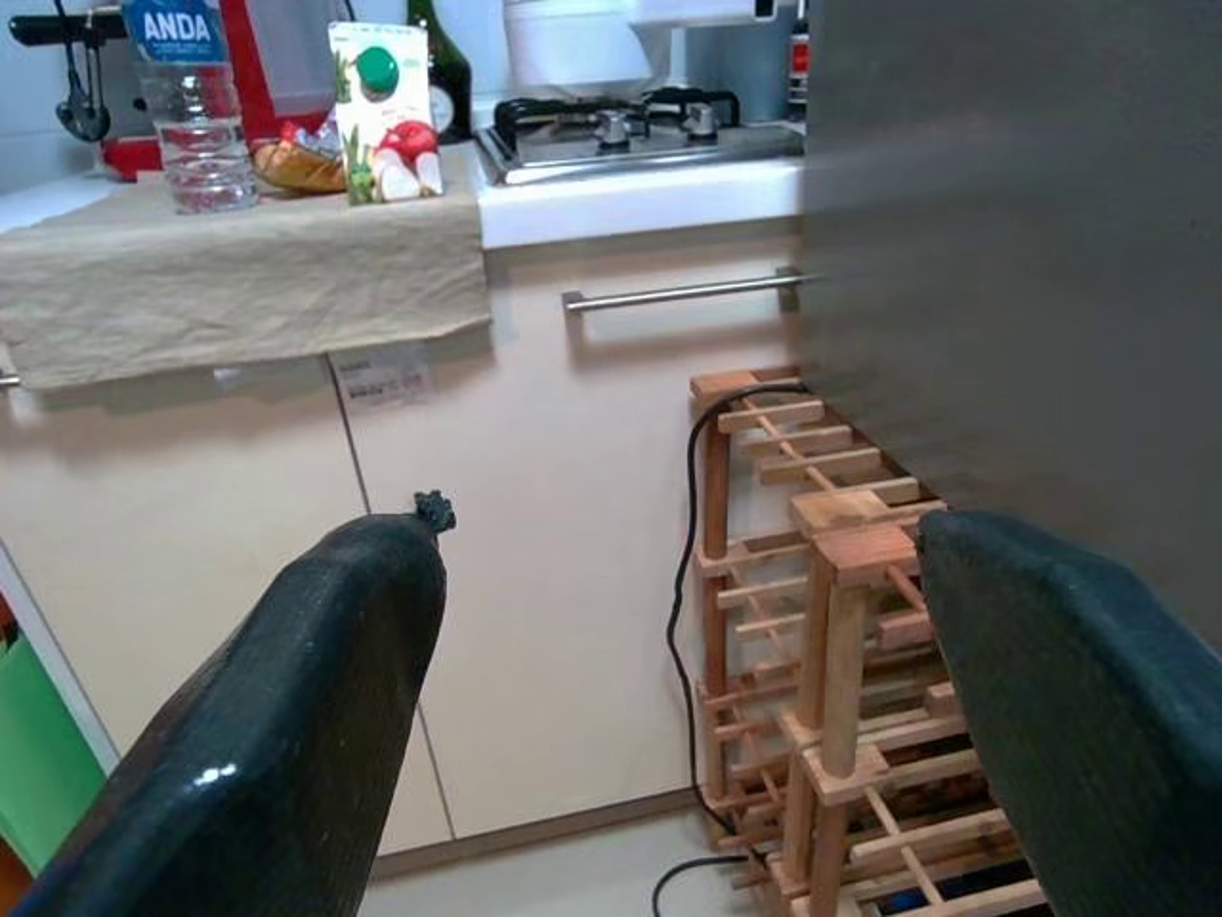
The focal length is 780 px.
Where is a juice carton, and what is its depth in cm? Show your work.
Pixel: (379, 113)
Endpoints: (337, 114), (430, 106)
Size in pixels = sqrt((430 - 337)^2 + (114 - 106)^2) = 93 px
True size: about 6.4 cm
Distance from the camera = focal length * true size / size in pixels = 780 * 6.4 / 93 = 53.7 cm
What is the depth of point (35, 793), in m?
0.68
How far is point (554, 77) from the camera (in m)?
0.82
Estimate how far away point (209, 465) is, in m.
0.61
